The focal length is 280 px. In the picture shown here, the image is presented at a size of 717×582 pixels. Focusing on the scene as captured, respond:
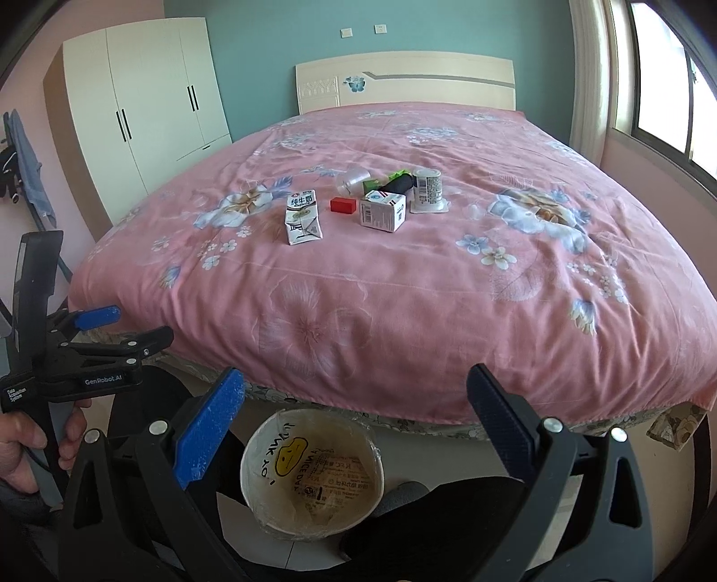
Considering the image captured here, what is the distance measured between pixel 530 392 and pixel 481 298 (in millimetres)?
125

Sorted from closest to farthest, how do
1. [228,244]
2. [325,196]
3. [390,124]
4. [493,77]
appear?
[228,244] → [325,196] → [390,124] → [493,77]

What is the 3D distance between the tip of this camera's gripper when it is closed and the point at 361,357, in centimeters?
17.9

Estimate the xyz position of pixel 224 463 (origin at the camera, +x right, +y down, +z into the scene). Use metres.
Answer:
(-0.242, 0.315, 0.394)

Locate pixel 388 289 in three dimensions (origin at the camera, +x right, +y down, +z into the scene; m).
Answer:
(0.037, -0.004, 0.306)

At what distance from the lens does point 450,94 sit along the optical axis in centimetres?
161.9

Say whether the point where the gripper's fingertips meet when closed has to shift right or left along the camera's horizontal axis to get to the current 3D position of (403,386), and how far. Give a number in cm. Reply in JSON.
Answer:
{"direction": "right", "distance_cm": 5.4}

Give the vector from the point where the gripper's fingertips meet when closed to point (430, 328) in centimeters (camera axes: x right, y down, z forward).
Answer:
(7.8, 0.1, 15.0)

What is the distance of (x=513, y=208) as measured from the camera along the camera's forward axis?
1.326ft

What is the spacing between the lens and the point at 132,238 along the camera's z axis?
55.3cm

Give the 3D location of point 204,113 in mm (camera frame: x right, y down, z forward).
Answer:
(-1429, -1705, 1886)

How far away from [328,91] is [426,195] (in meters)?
2.087

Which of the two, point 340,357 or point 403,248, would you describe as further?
point 403,248

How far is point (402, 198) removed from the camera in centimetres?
38.2

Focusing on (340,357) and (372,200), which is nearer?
(340,357)

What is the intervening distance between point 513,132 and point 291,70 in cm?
196.4

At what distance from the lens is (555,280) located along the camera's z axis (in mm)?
278

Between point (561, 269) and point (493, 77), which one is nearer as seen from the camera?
point (561, 269)

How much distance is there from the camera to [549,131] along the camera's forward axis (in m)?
1.548

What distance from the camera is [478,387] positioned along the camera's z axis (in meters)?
0.097

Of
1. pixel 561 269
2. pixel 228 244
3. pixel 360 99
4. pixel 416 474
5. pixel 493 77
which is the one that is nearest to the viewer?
pixel 561 269

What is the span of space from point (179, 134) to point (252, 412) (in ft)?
7.569

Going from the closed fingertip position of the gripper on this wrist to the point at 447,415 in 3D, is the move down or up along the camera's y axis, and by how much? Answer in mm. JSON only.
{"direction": "down", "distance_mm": 119}

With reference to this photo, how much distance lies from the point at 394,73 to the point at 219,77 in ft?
5.709

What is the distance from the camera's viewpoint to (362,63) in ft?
5.245

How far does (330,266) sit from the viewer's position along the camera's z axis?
1.102 ft

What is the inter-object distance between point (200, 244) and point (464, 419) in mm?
516
